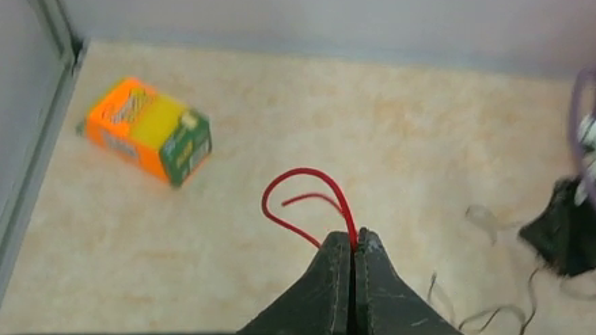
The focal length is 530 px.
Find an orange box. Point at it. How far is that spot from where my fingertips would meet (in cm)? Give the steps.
Where the fingertips would meet: at (355, 244), depth ~ 14.9 cm
Orange box: at (141, 124), depth ~ 60.6 cm
Forward = object depth - fingertip depth = 60.6 - 14.9 = 45.7 cm
Right of the fingertips ~ -24.2 cm
Down from the fingertips ~ -7.8 cm
Distance = sqrt(forward**2 + right**2 + down**2) = sqrt(45.7**2 + (-24.2)**2 + (-7.8)**2) = 52.3 cm
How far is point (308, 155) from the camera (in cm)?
69.7
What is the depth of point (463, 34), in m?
0.786
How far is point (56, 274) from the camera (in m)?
0.571
